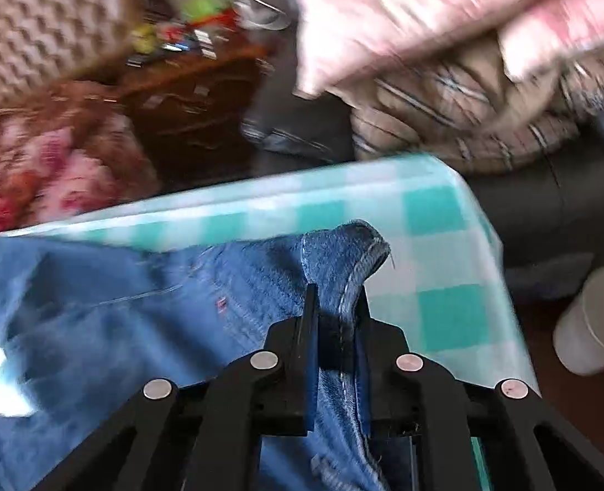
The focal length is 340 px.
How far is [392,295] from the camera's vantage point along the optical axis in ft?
0.92

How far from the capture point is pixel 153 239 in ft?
1.32

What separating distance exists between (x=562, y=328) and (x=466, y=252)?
0.70 m

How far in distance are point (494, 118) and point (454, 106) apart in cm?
8.0

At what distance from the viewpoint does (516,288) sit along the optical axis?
680 millimetres

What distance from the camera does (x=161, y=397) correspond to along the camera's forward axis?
6.7 cm

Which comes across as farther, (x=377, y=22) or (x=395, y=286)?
(x=377, y=22)

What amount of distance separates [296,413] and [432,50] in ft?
1.69

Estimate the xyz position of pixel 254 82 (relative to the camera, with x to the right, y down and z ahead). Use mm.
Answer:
(-143, -459, 886)

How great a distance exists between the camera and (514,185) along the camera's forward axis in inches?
19.63

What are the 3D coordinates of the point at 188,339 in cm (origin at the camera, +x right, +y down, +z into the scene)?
(-10.4, 8.6, 29.2)

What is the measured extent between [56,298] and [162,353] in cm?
22.9

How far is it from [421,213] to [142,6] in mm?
1289

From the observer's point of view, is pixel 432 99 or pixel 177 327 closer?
pixel 177 327

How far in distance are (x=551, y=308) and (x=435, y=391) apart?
995 mm

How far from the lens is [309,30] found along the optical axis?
476 millimetres

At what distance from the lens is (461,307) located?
0.836 ft

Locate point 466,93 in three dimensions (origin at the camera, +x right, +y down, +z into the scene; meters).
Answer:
(0.259, -0.239, 0.458)

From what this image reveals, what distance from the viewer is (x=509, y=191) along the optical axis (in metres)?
0.50

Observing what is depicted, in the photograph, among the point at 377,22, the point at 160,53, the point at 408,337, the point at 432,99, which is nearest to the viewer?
the point at 408,337

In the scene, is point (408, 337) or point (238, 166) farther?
point (238, 166)

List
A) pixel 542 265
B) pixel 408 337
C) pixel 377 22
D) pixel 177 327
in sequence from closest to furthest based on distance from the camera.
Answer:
pixel 408 337 → pixel 177 327 → pixel 377 22 → pixel 542 265

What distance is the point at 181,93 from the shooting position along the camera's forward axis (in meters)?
0.90
